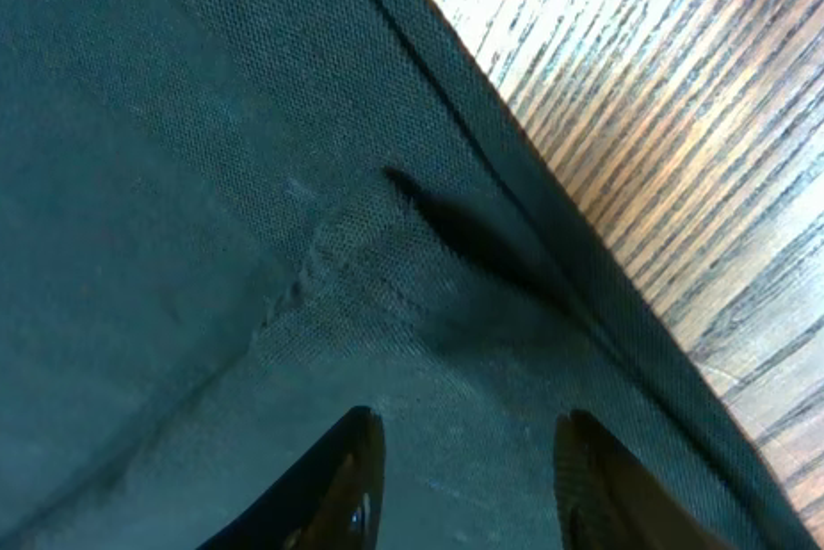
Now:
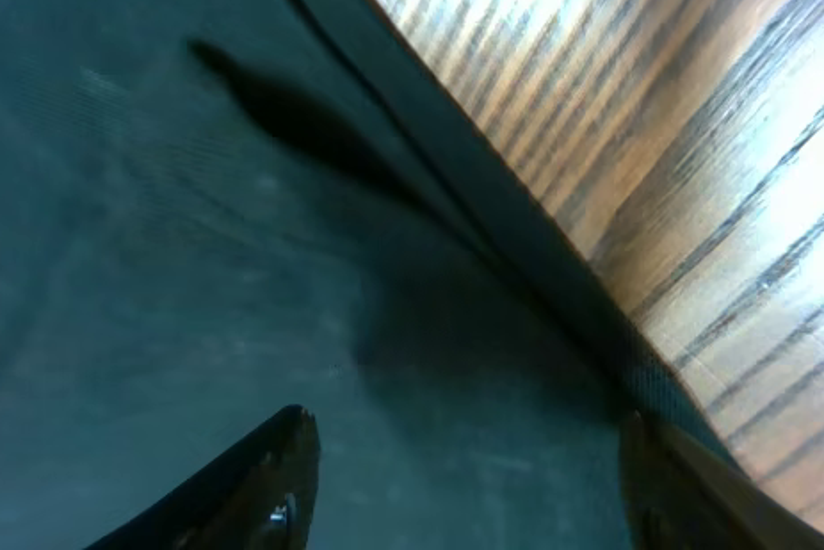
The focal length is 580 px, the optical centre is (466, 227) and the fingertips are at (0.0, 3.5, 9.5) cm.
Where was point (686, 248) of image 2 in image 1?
[771, 348]
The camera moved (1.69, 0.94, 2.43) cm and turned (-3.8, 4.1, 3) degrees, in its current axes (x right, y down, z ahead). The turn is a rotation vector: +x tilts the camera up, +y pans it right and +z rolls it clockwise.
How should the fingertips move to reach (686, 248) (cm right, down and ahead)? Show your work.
Same point in image 1: (771, 348)
Lens distortion: small
Without the rotation = (771, 348) rotated by (3.8, -4.1, -3) degrees = (722, 291)
Shift in y = 291 - 248 = 43 px
Pixels from centre = 291 - 227 = 64 px
Depth = (focal length · move down - pixels from centre · move ahead) / shift = (580 · 0.94 - 64 · 2.43) / 43 = (545.2 - 155.52) / 43 = 389.68 / 43 = 9.1 cm
Right of the camera = (x - centre x) · depth / focal length = (686 - 466) · 9.1 / 580 = 3.5 cm
Down from the camera = (y - centre y) · depth / focal length = (248 - 227) · 9.1 / 580 = 0.3 cm
From the fingertips = (right, down, depth) - fingertips = (3.5, 0.3, 9.1) - (0.0, 3.5, 9.5) = (3.5, -3.2, -0.4) cm
Is that point where the fingertips would close? no
